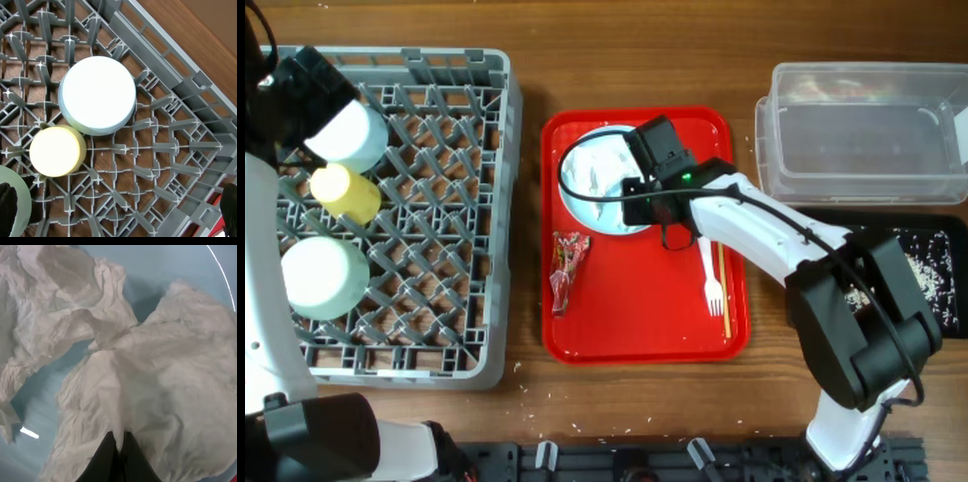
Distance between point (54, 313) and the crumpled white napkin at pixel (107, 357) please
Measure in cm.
Roughly 3.6 cm.

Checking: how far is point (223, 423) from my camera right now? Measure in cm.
Roughly 9.5 cm.

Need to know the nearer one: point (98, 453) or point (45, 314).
Point (98, 453).

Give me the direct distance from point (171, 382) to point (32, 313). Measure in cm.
Roughly 7.7 cm.

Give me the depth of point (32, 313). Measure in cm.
Roughly 10.9 cm.

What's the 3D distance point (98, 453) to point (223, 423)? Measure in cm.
Roughly 5.8 cm.

